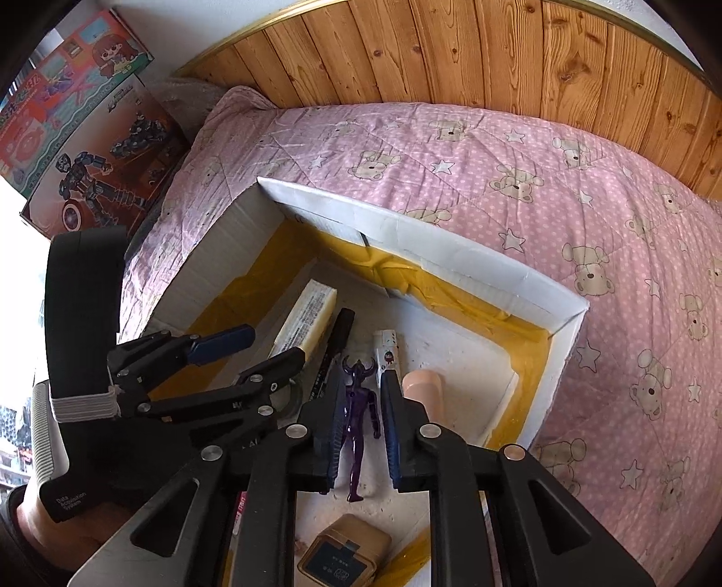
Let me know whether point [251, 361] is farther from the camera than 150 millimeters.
yes
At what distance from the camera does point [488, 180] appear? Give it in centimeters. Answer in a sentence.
Along the camera's viewing axis, point [488, 180] is 26.9 centimeters out.
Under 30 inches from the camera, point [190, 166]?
yes
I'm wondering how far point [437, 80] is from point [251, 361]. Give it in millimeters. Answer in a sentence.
Point [437, 80] lies at a distance from point [251, 361] of about 476 millimeters.
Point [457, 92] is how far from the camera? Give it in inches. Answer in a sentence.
Relative to the camera, point [457, 92] sits at a depth of 12.8 inches.
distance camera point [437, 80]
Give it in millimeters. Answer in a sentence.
Point [437, 80] has a depth from the camera of 318 millimeters.
